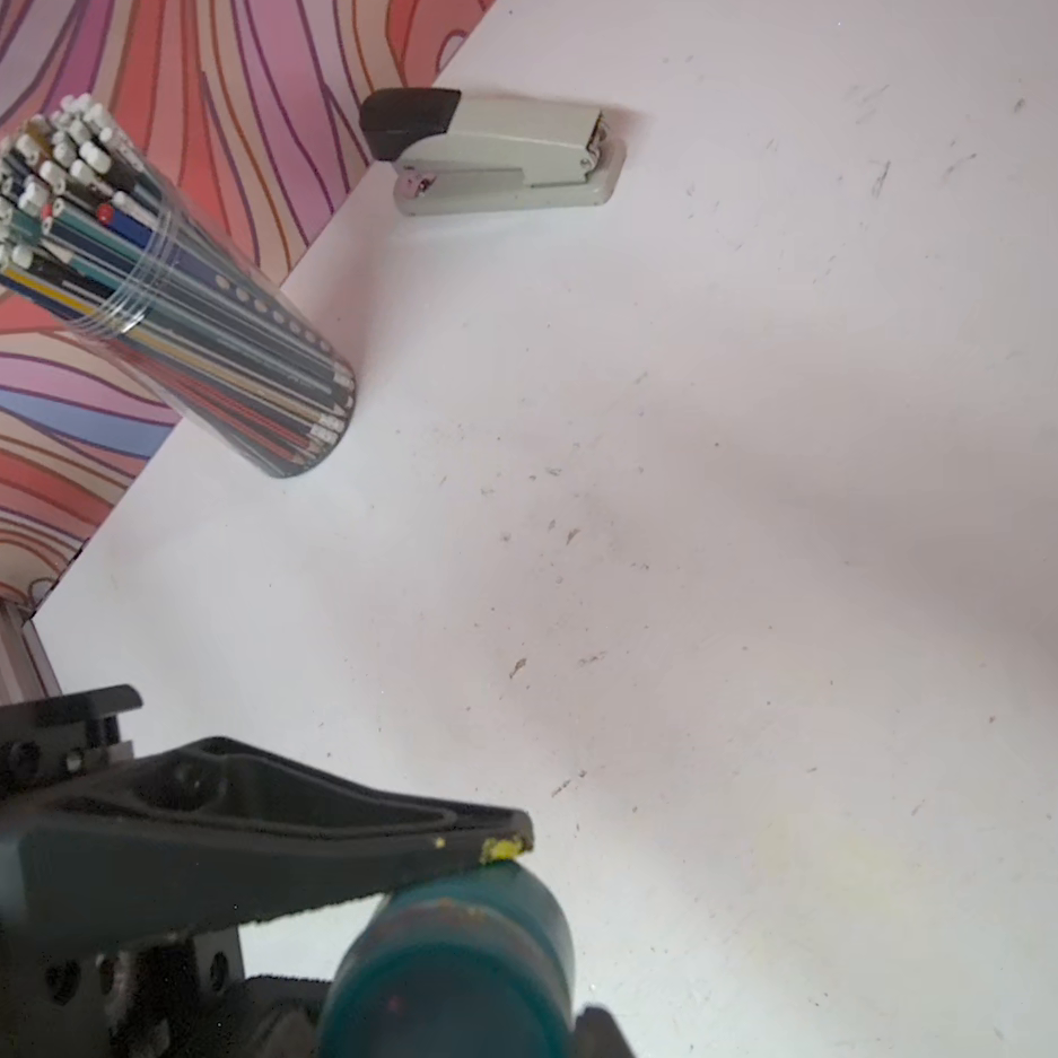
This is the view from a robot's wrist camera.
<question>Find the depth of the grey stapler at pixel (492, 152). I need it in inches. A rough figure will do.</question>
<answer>16in.</answer>
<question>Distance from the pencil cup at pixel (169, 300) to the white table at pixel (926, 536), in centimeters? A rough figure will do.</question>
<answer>34cm.</answer>
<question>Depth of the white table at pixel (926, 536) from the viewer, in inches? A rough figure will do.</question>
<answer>11in.</answer>
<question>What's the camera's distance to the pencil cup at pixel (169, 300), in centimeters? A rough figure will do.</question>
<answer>36cm.</answer>
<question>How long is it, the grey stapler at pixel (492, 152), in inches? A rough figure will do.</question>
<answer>6in.</answer>
